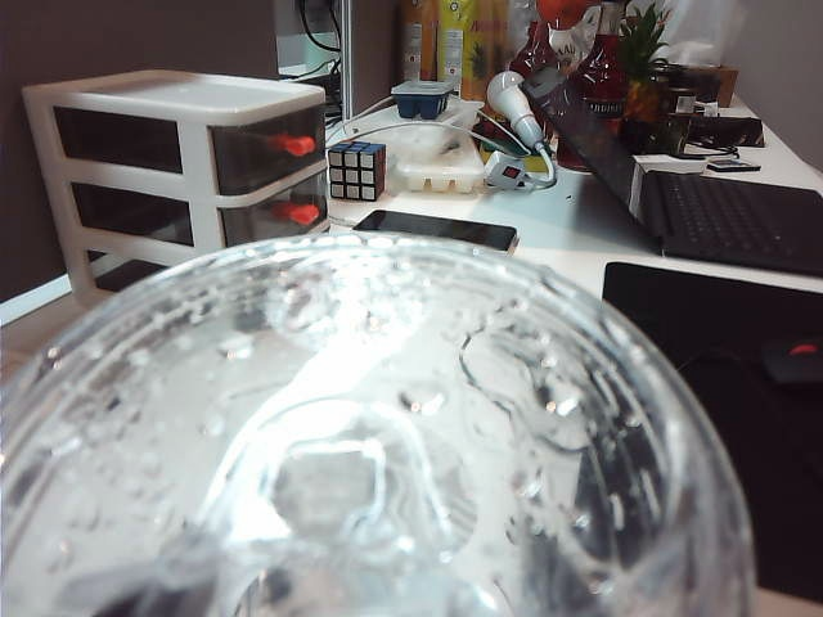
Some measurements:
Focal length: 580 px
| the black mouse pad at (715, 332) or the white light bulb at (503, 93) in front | the black mouse pad |
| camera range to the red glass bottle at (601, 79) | 83.5cm |
